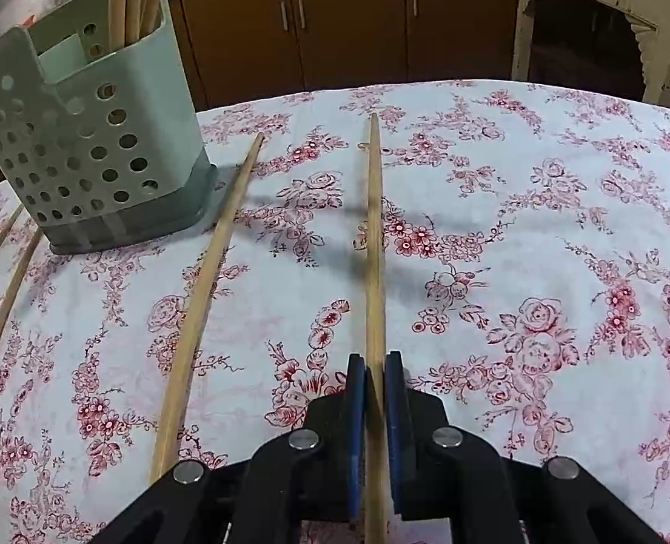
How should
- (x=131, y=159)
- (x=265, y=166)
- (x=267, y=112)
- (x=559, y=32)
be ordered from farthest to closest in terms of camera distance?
(x=559, y=32), (x=267, y=112), (x=265, y=166), (x=131, y=159)

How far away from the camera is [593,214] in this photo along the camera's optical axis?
0.170 metres

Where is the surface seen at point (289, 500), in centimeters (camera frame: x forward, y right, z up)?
(6.2, -1.0, -4.4)

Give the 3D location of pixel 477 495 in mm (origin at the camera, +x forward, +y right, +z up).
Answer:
(58, 26, -43)

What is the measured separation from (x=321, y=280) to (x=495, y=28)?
4.512 ft

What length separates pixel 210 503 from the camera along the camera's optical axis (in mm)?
64

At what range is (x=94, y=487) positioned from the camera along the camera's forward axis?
108 mm

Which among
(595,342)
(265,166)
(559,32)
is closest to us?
(595,342)

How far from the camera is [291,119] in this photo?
0.874ft

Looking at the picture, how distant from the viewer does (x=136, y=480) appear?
0.110 m

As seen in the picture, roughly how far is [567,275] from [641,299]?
41 millimetres

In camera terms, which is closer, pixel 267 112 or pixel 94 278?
pixel 94 278

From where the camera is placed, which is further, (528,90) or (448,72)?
(448,72)

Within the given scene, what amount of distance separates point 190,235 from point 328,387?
0.117m

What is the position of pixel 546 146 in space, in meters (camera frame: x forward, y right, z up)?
(0.217, 0.142, 0.087)

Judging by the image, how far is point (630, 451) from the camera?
91 mm

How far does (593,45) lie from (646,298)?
1500mm

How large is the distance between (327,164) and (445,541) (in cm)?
20.1

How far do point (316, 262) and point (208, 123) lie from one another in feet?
0.635

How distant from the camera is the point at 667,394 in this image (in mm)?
100

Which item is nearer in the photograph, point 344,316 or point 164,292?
point 344,316

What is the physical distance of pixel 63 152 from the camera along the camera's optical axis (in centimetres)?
14.7

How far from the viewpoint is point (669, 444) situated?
0.087 m
